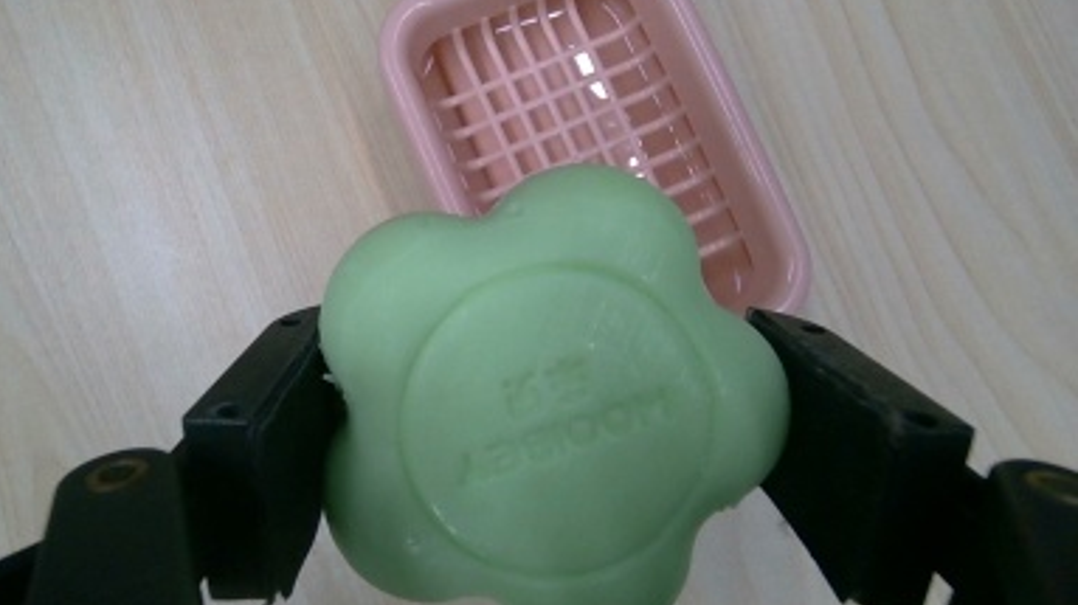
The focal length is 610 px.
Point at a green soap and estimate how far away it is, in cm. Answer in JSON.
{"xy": [567, 395], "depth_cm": 6.6}
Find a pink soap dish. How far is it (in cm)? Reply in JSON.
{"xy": [553, 66], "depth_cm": 17.1}
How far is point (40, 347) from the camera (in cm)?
18.1
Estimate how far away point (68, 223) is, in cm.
18.4
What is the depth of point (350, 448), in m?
0.074
